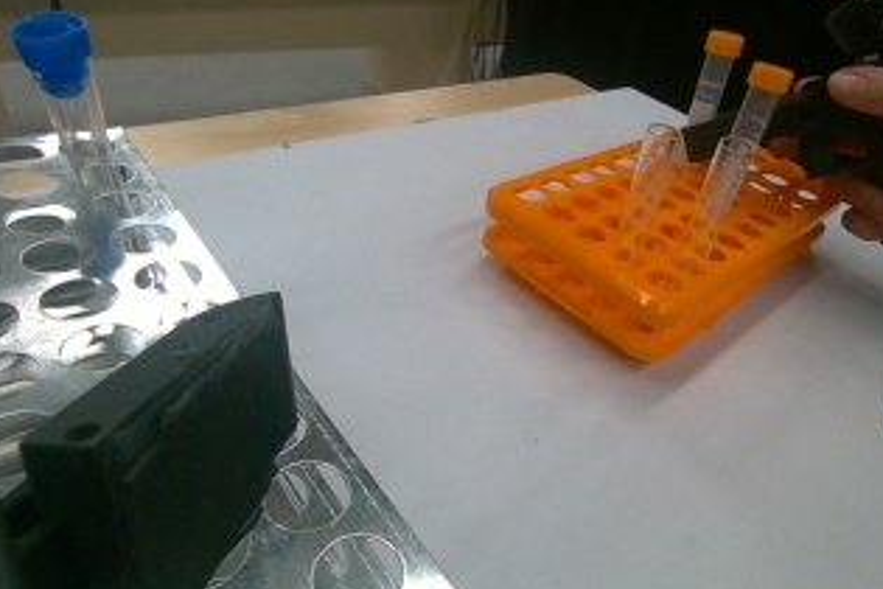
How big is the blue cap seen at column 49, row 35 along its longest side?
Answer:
It measures roughly 0.025 m.
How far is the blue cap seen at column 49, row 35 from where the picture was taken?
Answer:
Looks like 0.188 m.
